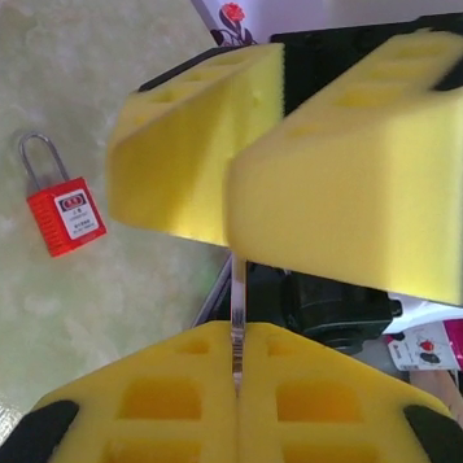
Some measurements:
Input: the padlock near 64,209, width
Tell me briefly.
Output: The padlock near 64,209 has a width of 0.040 m.
